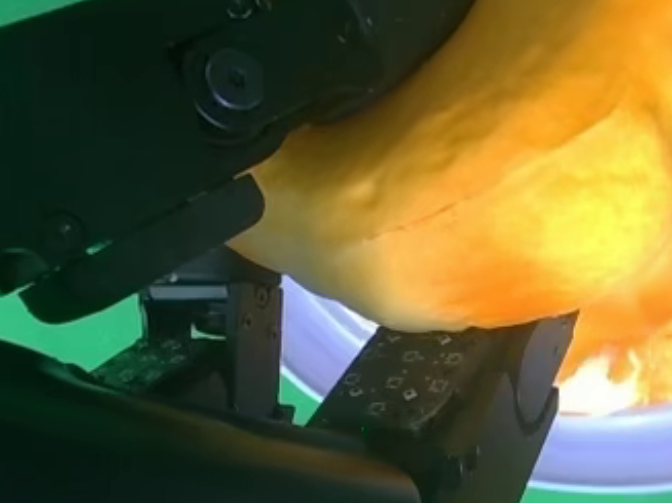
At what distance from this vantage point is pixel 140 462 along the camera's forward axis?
0.188 feet

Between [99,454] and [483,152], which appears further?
[483,152]

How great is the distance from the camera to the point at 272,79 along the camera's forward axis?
8.1 centimetres

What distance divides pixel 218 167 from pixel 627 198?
0.047 meters

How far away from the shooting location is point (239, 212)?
83 mm

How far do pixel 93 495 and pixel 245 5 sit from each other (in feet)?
0.161

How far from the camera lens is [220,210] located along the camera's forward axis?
3.23 inches

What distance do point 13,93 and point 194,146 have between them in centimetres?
1.6

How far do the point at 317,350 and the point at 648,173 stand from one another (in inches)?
6.09

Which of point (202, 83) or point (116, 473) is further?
point (202, 83)

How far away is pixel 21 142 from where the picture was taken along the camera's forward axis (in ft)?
0.229

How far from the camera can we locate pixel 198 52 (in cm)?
7.7

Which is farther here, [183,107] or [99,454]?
[183,107]

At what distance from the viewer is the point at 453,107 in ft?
0.300

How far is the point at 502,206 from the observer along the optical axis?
8.8 centimetres

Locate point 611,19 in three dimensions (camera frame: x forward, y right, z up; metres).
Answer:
(0.094, 0.033, 0.028)

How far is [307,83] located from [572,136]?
3.1 centimetres

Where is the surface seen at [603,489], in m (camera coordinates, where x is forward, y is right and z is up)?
(0.230, 0.080, -0.072)

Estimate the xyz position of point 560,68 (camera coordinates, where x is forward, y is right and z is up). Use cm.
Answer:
(9.2, 2.6, 2.1)

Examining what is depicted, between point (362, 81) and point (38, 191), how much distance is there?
0.036 metres

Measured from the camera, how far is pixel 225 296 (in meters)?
0.116
